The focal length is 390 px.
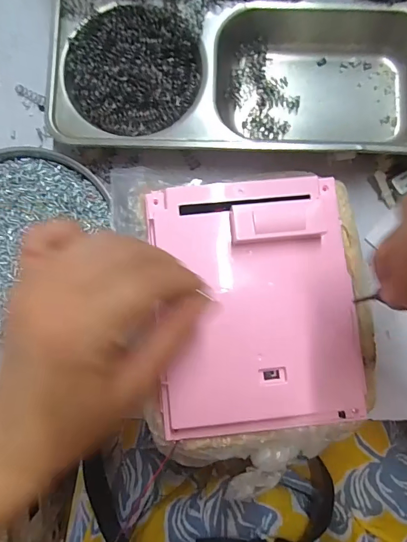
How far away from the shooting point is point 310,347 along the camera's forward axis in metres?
0.244

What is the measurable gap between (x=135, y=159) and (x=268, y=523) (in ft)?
1.022

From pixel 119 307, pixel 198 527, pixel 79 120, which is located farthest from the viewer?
pixel 198 527

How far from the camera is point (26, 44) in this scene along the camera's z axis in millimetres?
311

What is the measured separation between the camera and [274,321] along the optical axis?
245 mm

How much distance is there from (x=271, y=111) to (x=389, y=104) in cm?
9.2

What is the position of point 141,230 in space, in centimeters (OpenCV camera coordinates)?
(-4.3, -2.8, 26.9)

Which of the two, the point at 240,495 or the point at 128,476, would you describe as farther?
the point at 128,476

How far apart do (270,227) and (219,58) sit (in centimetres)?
14.1

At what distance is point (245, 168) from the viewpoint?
0.307 m

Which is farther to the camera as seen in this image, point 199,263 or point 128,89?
point 128,89

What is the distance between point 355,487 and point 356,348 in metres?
0.167

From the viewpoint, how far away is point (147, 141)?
0.276 m

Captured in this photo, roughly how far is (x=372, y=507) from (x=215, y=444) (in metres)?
0.186

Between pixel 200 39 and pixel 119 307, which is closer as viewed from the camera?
pixel 119 307

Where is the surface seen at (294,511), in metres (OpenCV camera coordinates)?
(0.075, 0.199, 0.324)

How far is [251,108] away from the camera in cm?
30.3

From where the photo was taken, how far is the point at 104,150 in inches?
11.91

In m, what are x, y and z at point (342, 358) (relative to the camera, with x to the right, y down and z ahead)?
(0.088, 0.055, 0.247)

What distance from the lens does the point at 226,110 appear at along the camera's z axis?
0.294m

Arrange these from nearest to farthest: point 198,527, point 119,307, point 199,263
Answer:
point 119,307, point 199,263, point 198,527

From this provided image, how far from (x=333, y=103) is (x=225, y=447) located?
26.9 centimetres

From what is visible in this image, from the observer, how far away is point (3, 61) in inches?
12.15
